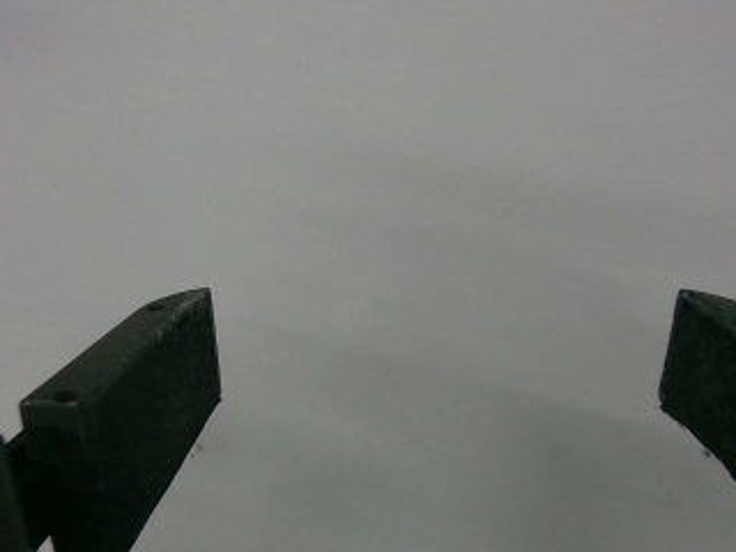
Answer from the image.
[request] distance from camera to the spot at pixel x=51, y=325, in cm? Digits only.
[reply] 14.0
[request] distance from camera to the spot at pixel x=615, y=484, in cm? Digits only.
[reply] 11.0
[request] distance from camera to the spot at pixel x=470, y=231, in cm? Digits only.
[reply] 14.9
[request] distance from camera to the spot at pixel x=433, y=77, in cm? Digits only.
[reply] 18.8
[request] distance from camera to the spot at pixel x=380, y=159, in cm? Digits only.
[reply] 16.6
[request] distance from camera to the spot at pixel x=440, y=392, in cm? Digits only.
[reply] 12.4
